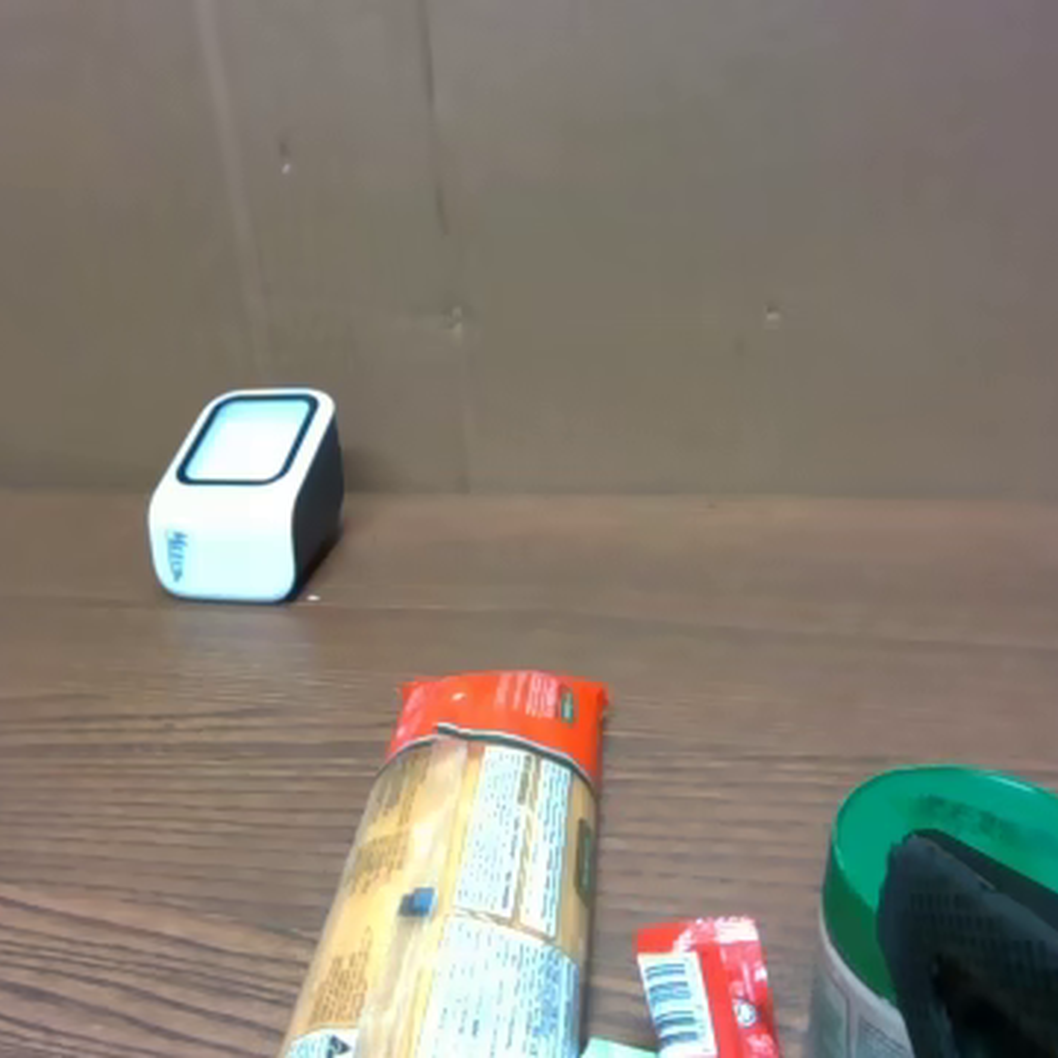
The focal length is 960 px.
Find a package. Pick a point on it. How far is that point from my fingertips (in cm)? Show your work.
Where the fingertips would meet: at (427, 875), depth ≈ 9.5 cm
Package: at (448, 965), depth ≈ 26.5 cm
Forward = object depth - fingertip depth = 26.5 - 9.5 = 17.0 cm
Right of the fingertips ≈ 0.5 cm
Down from the fingertips ≈ 8.8 cm
Total distance = sqrt(forward^2 + right^2 + down^2) = sqrt(17.0^2 + 0.5^2 + 8.8^2) = 19.1 cm
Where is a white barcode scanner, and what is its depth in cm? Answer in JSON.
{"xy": [251, 489], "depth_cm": 53.2}
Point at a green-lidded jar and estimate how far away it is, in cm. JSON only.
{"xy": [1009, 818], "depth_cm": 22.9}
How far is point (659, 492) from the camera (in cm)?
62.0
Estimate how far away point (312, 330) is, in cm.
64.1
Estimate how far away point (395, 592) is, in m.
0.54
